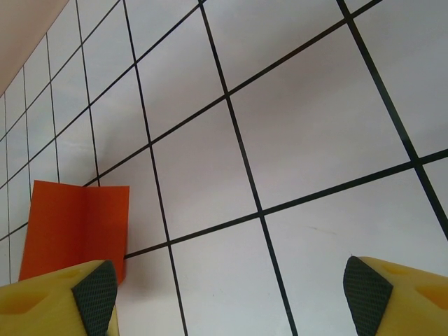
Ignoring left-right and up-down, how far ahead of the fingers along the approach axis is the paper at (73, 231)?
182 millimetres in the pointing direction.
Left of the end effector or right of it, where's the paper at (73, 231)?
Left, no doubt.
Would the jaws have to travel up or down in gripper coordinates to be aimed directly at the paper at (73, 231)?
Move the gripper down.
